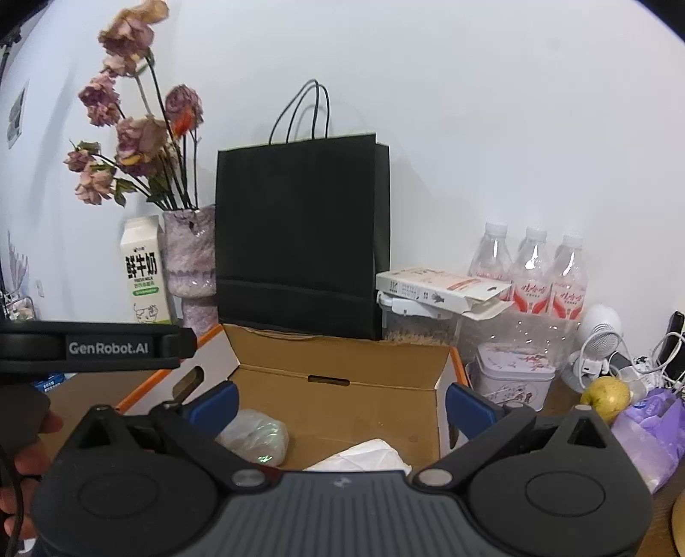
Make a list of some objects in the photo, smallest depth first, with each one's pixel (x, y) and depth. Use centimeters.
1. clear plastic bag: [257, 437], 25.7 cm
2. dried pink flower: [183, 109], 31.2 cm
3. white flat box: [477, 298], 32.0 cm
4. dried pink flower: [140, 141], 33.2 cm
5. dried pink flower: [94, 185], 36.2 cm
6. clear plastic bottle: [568, 277], 36.9 cm
7. clear plastic bottle: [531, 288], 38.4 cm
8. black paper bag: [302, 228], 39.8 cm
9. brown cardboard box: [331, 395], 40.4 cm
10. clear plastic bottle: [492, 259], 41.6 cm
11. pink marbled vase: [189, 246], 45.4 cm
12. white milk carton: [141, 259], 45.7 cm

